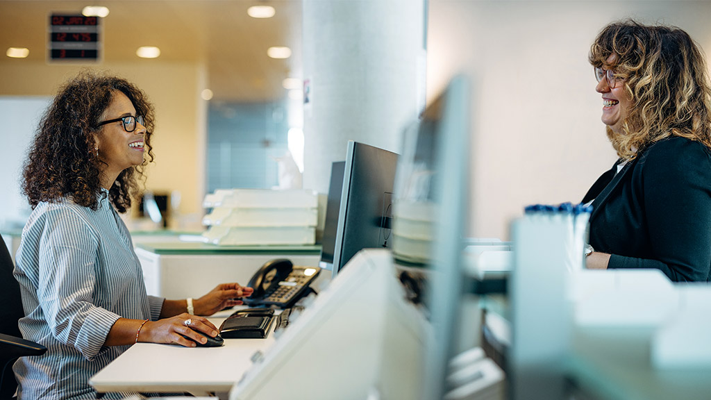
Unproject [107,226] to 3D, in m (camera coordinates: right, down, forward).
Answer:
(-0.73, 0.08, 1.66)

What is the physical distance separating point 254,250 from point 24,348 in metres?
1.04

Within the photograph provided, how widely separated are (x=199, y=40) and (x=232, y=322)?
531 cm

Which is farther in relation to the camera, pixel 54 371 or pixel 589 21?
pixel 589 21

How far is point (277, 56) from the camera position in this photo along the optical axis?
6.93 m

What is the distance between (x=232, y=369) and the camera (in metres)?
1.25

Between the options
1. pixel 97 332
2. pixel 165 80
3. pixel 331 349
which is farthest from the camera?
pixel 165 80

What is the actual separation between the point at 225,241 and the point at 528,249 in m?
1.95

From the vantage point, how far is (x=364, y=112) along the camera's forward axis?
2.69 meters

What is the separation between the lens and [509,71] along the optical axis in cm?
365

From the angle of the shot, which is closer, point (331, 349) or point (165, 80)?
point (331, 349)

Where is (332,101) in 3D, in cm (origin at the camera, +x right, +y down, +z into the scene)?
(-11, -48, 271)

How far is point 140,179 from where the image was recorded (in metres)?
2.14

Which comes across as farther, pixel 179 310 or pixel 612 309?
pixel 179 310

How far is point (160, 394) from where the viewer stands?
149 centimetres

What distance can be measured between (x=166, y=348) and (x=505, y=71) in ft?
9.58

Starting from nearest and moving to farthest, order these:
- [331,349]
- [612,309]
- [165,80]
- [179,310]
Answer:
[612,309] → [331,349] → [179,310] → [165,80]

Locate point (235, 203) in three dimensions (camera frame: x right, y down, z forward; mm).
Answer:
(-525, 17, 2473)

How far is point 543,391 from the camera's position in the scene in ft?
2.09

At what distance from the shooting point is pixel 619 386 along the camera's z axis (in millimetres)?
606

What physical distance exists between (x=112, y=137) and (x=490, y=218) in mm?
2570

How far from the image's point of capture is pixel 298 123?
10.3 meters

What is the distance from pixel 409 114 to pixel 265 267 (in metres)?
1.11
